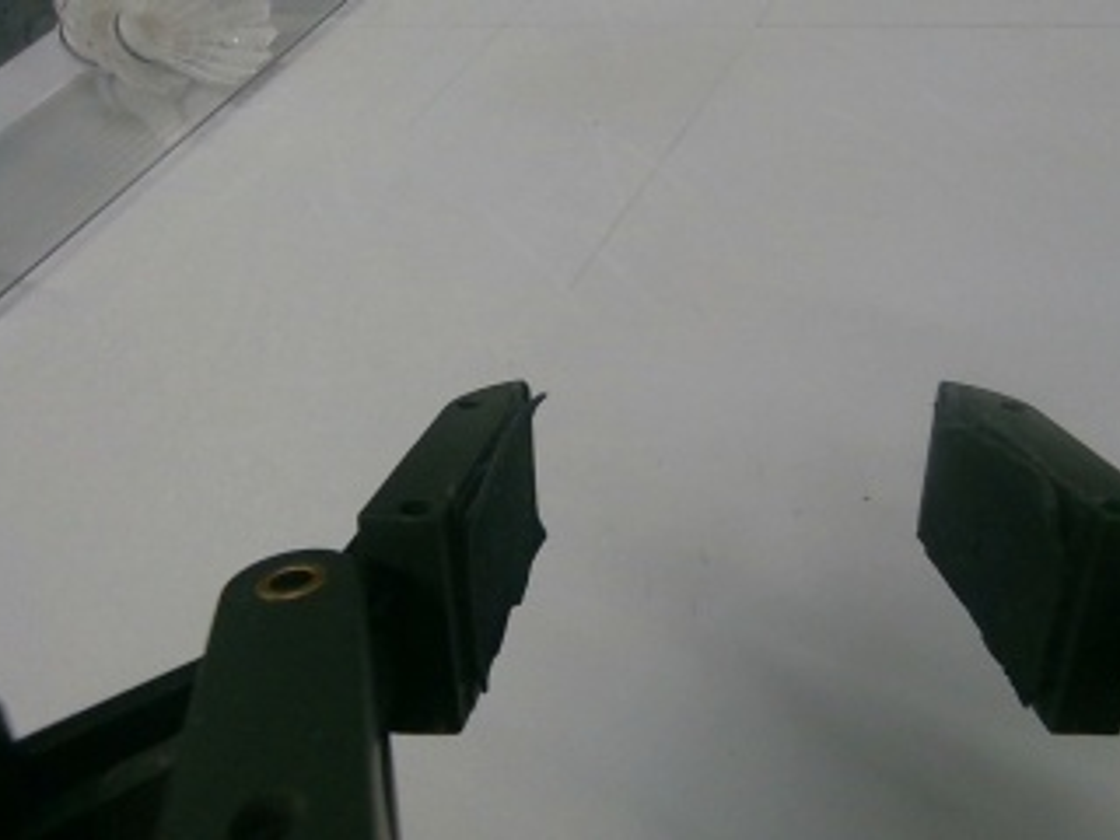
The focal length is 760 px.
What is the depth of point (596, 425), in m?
0.184
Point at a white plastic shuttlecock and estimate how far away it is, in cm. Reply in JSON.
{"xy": [162, 43], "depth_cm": 36.1}
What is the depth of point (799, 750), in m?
0.131
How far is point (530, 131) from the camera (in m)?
0.272
